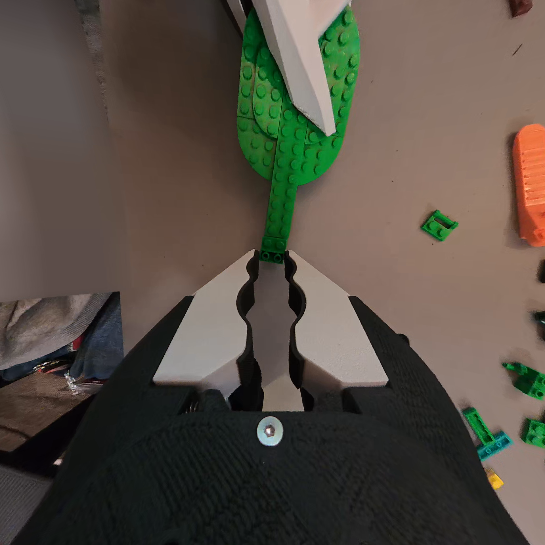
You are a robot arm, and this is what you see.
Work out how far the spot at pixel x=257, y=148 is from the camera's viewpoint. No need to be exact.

5 in.

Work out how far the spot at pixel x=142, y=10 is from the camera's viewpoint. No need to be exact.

7 in.

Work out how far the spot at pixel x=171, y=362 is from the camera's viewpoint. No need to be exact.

3 in.

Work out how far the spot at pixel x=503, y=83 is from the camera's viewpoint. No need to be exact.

6 in.

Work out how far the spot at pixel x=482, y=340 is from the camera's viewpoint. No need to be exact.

6 in.

